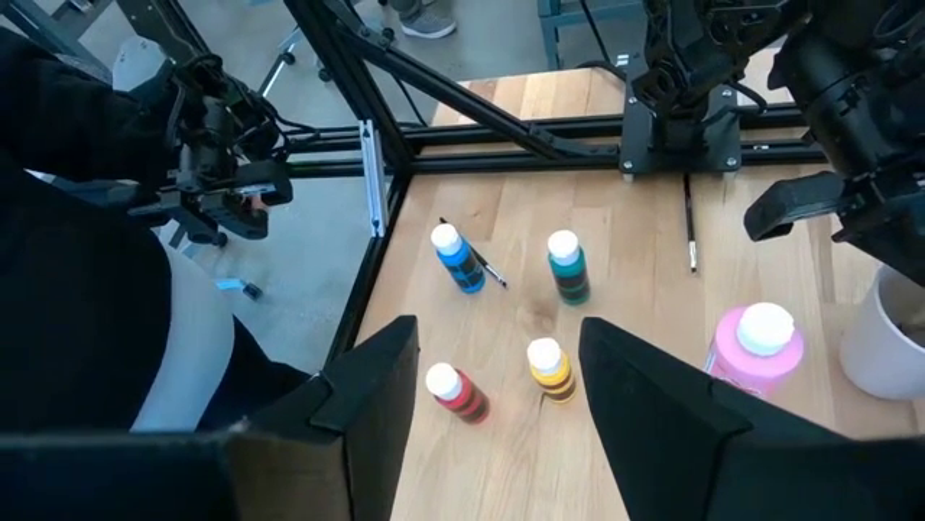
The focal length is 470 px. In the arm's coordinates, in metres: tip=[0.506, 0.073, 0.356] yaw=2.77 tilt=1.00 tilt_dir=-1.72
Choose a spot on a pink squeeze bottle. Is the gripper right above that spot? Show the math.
Pink squeeze bottle: pixel (756, 349)
Spot straight below the gripper: (609, 511)
Error right in the picture: about 0.111 m
Error up in the picture: about 0.071 m
Picture right, in the arm's axes = (cos(yaw), sin(yaw)) = (cos(2.77), sin(2.77)) = (-0.932, 0.363)
Picture up, in the arm's axes = (-sin(yaw), cos(yaw)) = (-0.363, -0.932)
Move = error right * picture right + error up * picture up = 0.111 * (-0.932, 0.363) + 0.071 * (-0.363, -0.932) = (-0.129, -0.026) m
New position = tip + move = (0.506, 0.073) + (-0.129, -0.026) = (0.377, 0.047) m
Distance to move = sqrt((-0.129)^2 + (-0.026)^2) = 0.132 m
Lined up (within 0.02 m)? 0.132 >= 0.02, so no
